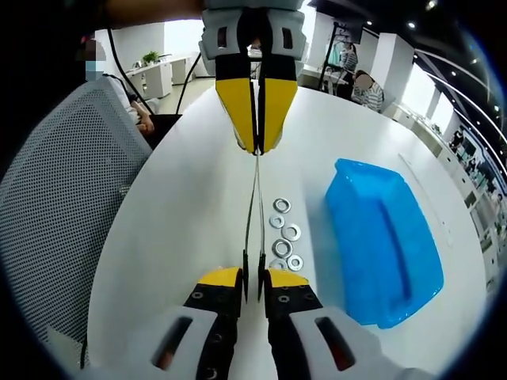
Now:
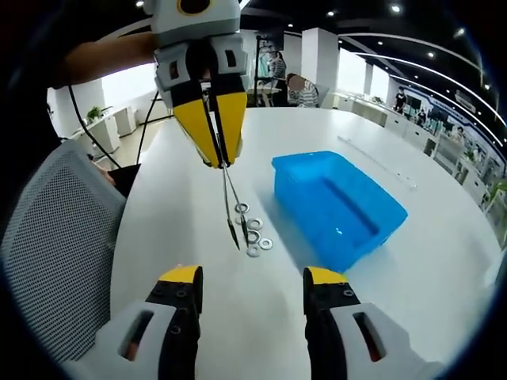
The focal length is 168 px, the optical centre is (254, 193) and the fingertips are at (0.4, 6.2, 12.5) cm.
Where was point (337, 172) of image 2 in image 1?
[395, 200]
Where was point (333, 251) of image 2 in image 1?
[363, 302]
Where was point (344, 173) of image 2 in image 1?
[402, 204]
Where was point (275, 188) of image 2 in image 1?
[327, 193]
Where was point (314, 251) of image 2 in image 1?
[344, 291]
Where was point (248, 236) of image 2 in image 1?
[278, 246]
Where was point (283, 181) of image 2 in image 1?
[339, 189]
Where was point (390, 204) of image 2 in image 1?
[432, 262]
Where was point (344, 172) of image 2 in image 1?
[403, 203]
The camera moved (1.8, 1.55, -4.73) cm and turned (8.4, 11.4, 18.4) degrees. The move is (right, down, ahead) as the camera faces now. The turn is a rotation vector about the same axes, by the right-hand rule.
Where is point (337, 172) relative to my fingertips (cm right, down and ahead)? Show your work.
Match in image 1: (395, 200)
Lens distortion: too large to triangulate
Depth ≈ 25.6 cm
Right of the camera ≈ 13.8 cm
Down from the camera ≈ -3.5 cm
Offset = (right, down, depth) − fingertips = (13.8, -3.5, 25.6) − (0.4, 6.2, 12.5) = (13.4, -9.7, 13.1) cm
If I closed now, would that point be between the fingertips? no
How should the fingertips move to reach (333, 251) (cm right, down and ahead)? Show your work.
Match in image 1: (363, 302)
Lens distortion: too large to triangulate
Depth ≈ 14.0 cm
Right of the camera ≈ 7.4 cm
Down from the camera ≈ 5.5 cm
Offset = (right, down, depth) − fingertips = (7.4, 5.5, 14.0) − (0.4, 6.2, 12.5) = (7.0, -0.7, 1.5) cm
If I closed now, would that point be between the fingertips? no
